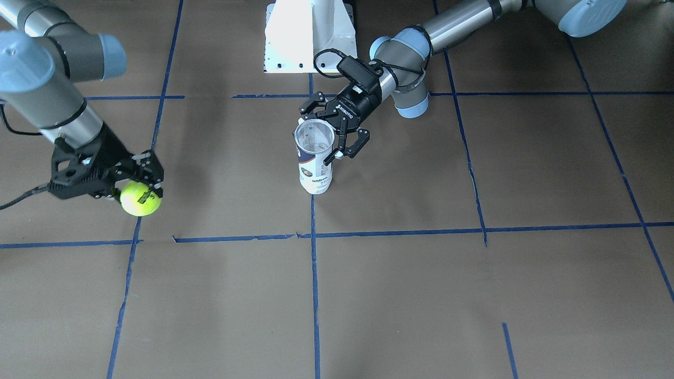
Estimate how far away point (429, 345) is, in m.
0.749
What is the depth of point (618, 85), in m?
1.065
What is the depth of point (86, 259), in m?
0.790
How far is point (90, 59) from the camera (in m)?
0.588
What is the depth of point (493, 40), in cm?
111.6
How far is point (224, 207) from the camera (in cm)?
85.3
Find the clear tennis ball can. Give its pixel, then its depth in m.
(314, 138), 0.772 m
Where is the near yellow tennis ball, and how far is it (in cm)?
(137, 198), 66.0 cm
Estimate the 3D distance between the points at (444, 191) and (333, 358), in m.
0.462
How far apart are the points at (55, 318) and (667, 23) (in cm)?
189.6
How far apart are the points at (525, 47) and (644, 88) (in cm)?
35.4
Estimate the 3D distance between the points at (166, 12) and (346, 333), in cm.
104.3
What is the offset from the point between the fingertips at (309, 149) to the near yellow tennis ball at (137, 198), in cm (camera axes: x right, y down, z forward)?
-30.9, 9.6, -5.9
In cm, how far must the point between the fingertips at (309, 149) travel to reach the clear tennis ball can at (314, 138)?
6.2
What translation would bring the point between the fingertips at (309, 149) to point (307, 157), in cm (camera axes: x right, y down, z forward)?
-0.3, 1.6, -1.1
